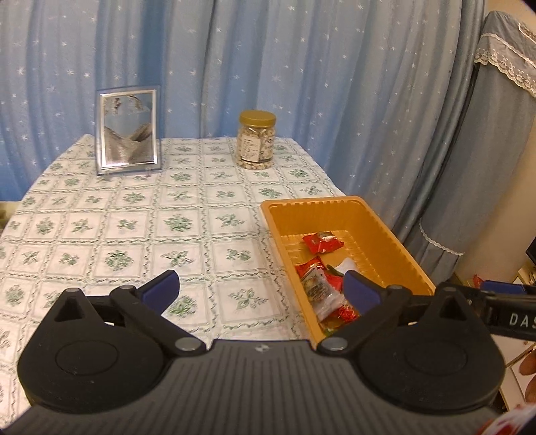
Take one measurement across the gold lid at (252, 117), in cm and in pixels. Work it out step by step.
True span ≈ 9.0 cm
Edge pixels: (239, 117), (275, 119)
Span in pixels = √((275 − 239)² + (119 − 117)²) = 36 px
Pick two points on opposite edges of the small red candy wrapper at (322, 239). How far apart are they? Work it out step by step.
True span ≈ 3.7 cm
Edge pixels: (320, 231), (326, 252)
Span in pixels = √((326 − 320)² + (252 − 231)²) = 22 px
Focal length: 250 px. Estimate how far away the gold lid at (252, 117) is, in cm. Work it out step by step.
Depth = focal length × true span ÷ span in pixels = 250 × 9.0 ÷ 36 = 62.5 cm
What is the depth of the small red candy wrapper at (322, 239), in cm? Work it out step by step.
Depth = focal length × true span ÷ span in pixels = 250 × 3.7 ÷ 22 = 42.0 cm
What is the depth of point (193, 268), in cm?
37.1
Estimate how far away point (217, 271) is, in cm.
37.3
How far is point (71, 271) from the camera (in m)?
0.313
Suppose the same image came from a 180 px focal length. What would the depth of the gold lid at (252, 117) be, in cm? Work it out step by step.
Depth = focal length × true span ÷ span in pixels = 180 × 9.0 ÷ 36 = 45.0 cm
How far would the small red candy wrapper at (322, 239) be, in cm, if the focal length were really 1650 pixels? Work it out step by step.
Depth = focal length × true span ÷ span in pixels = 1650 × 3.7 ÷ 22 = 277.5 cm
